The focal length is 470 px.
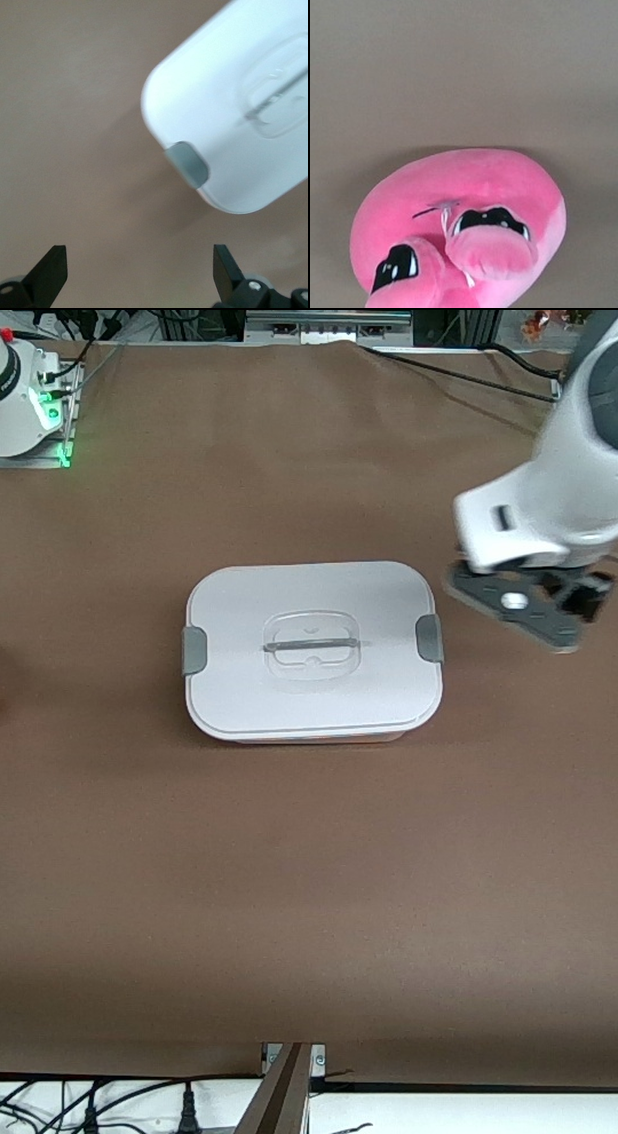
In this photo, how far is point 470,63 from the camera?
0.426m

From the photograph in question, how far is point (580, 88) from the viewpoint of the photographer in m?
0.436

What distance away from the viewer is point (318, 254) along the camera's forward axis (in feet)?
1.556

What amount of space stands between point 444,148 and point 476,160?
8.4cm

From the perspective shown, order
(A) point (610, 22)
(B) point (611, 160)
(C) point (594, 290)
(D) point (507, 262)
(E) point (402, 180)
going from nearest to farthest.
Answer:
(D) point (507, 262)
(E) point (402, 180)
(A) point (610, 22)
(B) point (611, 160)
(C) point (594, 290)

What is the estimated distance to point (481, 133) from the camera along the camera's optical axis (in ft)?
1.459

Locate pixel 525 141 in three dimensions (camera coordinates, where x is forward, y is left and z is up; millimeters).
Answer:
(449, -57, 11)

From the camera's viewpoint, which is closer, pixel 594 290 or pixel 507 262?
pixel 507 262

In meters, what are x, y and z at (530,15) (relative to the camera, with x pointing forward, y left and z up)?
(0.417, -0.057, 0.119)

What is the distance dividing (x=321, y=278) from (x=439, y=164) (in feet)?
0.703

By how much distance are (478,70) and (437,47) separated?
0.043 metres

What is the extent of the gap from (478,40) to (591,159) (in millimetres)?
156

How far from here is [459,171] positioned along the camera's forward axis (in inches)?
13.95

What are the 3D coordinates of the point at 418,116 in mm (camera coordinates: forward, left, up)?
(437, 43, 35)

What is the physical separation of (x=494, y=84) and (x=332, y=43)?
0.493 ft

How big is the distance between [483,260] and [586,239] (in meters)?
0.241

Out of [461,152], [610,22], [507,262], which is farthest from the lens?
[610,22]

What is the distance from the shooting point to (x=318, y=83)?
0.425 metres

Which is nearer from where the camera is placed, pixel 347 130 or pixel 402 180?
pixel 402 180

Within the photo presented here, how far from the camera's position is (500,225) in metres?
0.281

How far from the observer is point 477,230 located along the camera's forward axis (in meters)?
0.276

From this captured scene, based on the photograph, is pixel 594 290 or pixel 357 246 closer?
pixel 357 246

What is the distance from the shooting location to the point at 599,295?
500mm
